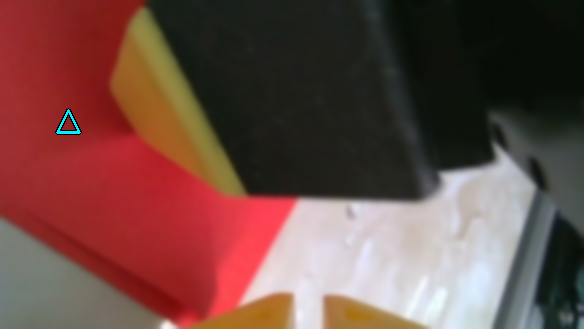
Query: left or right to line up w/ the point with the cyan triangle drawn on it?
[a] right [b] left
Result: b
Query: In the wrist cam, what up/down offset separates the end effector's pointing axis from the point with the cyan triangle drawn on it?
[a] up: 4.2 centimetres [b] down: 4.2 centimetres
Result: a
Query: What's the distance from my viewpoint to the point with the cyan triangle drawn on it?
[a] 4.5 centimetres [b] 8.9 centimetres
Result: b
